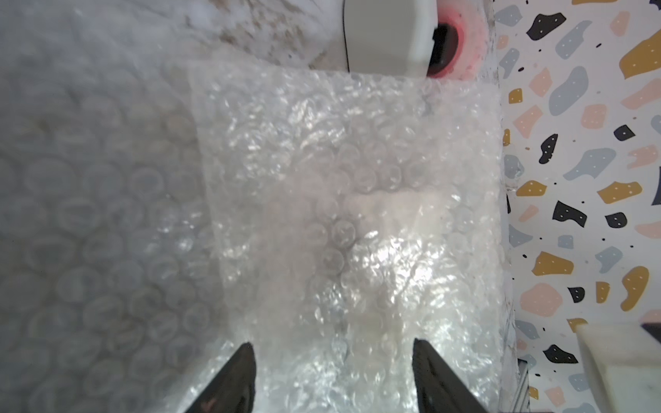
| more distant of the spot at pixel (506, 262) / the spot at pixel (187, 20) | spot at pixel (506, 262) |
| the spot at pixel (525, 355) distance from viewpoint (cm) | 46.8 |
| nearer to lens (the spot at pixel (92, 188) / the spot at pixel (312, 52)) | spot at pixel (92, 188) |
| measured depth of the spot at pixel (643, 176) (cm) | 33.3 |
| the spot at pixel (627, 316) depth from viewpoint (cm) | 36.8 |
